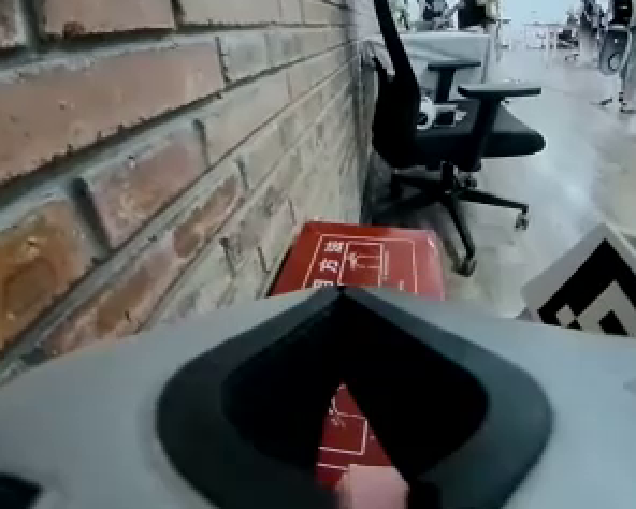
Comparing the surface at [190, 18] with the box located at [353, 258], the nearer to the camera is the surface at [190, 18].
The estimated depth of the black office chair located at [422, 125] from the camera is 106.5 cm.
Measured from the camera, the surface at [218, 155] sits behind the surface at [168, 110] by 7.6 cm.
